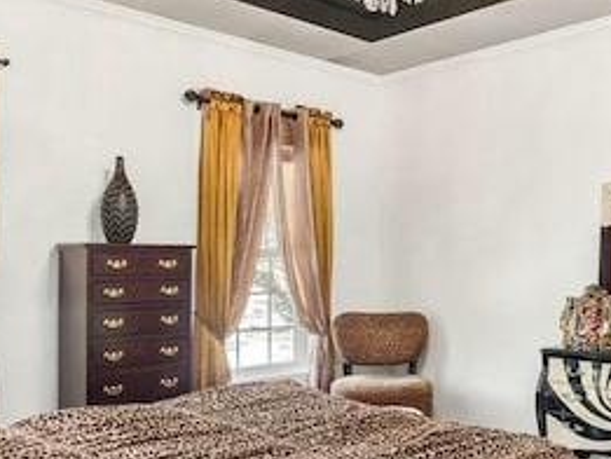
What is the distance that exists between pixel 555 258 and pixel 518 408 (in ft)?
3.33

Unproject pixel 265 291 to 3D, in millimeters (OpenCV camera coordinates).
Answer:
(-232, 423, 5030)

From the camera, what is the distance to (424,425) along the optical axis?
8.07 ft

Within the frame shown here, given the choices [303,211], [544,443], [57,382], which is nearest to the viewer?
[544,443]

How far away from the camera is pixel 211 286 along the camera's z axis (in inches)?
180

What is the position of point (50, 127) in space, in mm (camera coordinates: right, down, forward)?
(-1285, -530, 4247)

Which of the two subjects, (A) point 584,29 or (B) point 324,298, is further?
(B) point 324,298

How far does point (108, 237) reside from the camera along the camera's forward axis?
13.5ft

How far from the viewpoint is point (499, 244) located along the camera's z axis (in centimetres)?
462

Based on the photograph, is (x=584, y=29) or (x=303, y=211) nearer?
(x=584, y=29)

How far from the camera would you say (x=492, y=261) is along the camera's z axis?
15.3 feet

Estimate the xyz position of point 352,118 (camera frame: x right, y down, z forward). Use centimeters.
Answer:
(37, -82, 538)

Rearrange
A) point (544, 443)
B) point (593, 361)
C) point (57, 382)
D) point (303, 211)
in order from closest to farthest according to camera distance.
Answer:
point (544, 443) < point (593, 361) < point (57, 382) < point (303, 211)

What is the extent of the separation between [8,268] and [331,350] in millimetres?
2007

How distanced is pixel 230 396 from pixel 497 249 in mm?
2294

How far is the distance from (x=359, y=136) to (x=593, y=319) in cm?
240

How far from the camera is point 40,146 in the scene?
4.21 m

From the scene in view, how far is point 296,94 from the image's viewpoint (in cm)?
513

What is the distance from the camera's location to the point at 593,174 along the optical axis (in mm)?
4042

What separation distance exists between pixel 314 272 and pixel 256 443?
272 centimetres

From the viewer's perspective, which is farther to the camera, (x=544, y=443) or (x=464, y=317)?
(x=464, y=317)

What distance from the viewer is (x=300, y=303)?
4.94 metres

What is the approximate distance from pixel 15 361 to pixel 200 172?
1.42m
